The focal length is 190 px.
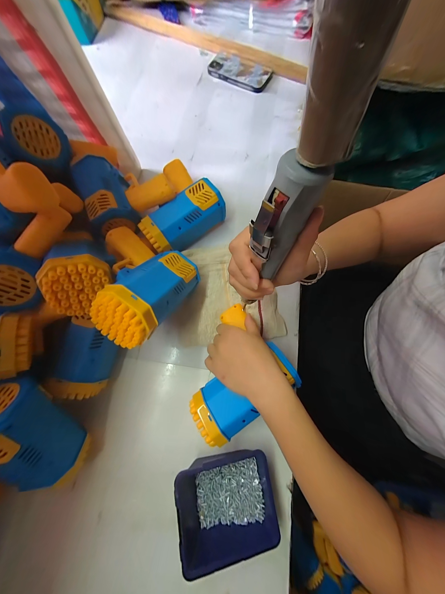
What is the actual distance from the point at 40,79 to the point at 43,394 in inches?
18.02

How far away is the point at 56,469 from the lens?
0.789 ft

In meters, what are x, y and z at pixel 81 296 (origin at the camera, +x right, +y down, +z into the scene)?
(-0.176, 0.000, 0.238)

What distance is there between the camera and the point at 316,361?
1.266ft

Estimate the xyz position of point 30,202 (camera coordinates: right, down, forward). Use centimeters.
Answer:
(-21.5, -10.5, 21.3)

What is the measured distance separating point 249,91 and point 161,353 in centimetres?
69.8

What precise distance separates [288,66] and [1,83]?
2.086ft

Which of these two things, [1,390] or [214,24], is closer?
[1,390]

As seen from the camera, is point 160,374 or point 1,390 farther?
point 160,374

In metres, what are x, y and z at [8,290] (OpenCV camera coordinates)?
(-0.273, -0.008, 0.243)

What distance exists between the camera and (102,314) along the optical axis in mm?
216

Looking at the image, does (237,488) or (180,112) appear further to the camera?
(180,112)

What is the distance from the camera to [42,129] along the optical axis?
30.2cm

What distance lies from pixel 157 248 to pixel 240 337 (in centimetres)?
20.9

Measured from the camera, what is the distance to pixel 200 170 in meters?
0.445

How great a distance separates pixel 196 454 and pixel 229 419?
126 mm

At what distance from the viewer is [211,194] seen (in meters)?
0.331

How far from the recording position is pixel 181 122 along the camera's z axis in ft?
1.606

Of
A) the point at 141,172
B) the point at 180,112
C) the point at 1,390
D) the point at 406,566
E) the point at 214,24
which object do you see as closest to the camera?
the point at 406,566

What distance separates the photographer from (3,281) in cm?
23.7

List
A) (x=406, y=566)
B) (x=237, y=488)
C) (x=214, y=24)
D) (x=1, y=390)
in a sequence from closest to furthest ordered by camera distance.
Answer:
(x=406, y=566) → (x=1, y=390) → (x=237, y=488) → (x=214, y=24)

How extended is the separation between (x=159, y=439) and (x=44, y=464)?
14.8 centimetres

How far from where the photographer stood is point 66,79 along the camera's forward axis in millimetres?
287
